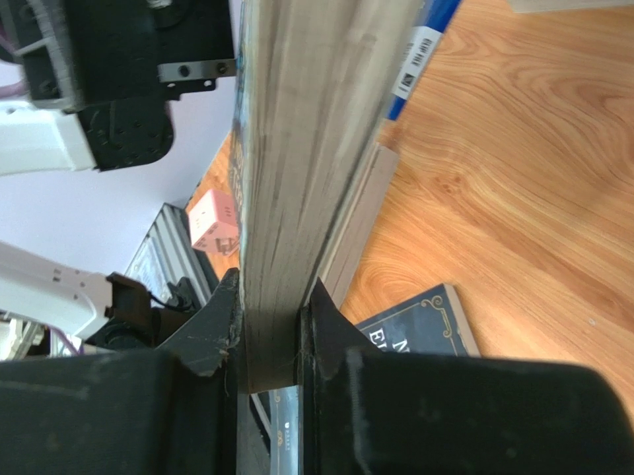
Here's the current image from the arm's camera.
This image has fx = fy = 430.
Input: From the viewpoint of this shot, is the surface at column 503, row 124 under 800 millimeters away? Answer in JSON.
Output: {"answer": true}
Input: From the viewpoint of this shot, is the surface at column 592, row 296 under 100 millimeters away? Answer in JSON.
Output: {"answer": false}
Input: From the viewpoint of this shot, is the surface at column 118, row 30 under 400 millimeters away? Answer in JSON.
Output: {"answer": true}
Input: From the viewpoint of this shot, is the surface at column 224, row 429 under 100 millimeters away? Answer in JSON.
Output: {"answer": true}
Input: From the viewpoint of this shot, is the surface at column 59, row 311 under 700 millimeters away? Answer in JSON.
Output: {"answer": true}
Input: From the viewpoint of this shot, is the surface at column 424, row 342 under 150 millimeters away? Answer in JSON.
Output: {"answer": false}
